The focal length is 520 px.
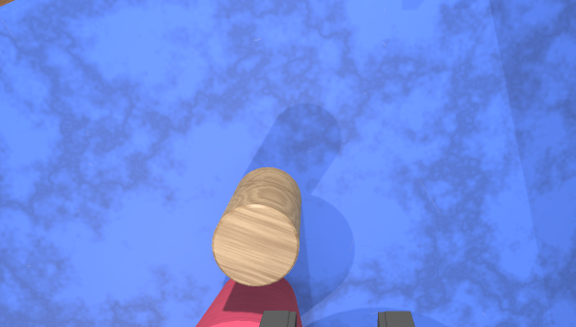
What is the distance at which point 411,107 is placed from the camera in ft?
0.966

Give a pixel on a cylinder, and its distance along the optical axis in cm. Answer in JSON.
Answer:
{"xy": [260, 228], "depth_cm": 23.3}

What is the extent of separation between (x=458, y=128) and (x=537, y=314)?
13.5 cm

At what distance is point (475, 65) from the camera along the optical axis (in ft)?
0.944

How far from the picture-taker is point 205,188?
31.0 cm

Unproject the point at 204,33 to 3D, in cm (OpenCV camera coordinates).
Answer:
(-4.6, -7.2, 29.0)

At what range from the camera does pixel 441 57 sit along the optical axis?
288 millimetres

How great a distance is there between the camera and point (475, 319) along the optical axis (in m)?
0.322

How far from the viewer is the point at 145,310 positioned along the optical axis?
12.92 inches

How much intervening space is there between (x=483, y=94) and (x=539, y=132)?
0.137 feet

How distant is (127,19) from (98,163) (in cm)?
8.3

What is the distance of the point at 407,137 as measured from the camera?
0.298 metres

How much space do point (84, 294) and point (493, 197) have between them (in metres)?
0.256

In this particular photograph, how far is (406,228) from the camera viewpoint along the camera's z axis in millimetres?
311

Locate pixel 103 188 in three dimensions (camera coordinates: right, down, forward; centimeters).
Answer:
(-10.7, 1.4, 31.2)
